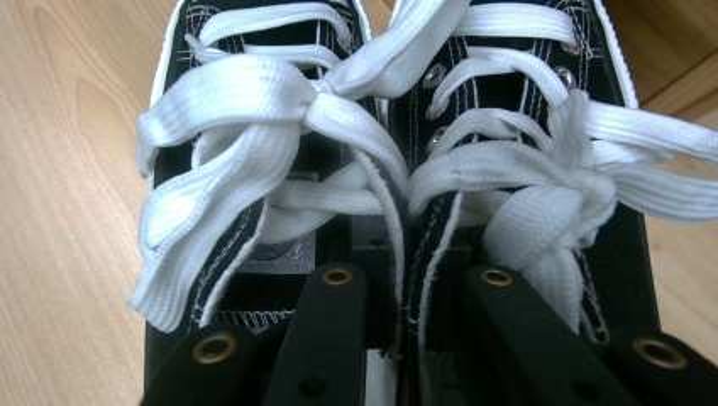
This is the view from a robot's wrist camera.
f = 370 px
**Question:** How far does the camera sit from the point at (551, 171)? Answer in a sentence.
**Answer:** Judging by eye, the point at (551, 171) is 83 millimetres from the camera.

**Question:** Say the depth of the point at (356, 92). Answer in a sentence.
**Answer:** The estimated depth of the point at (356, 92) from the camera is 91 millimetres.

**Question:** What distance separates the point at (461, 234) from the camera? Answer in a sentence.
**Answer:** In camera coordinates, the point at (461, 234) has a depth of 87 millimetres.

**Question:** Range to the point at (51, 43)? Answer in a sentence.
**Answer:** The camera is separated from the point at (51, 43) by 216 millimetres.

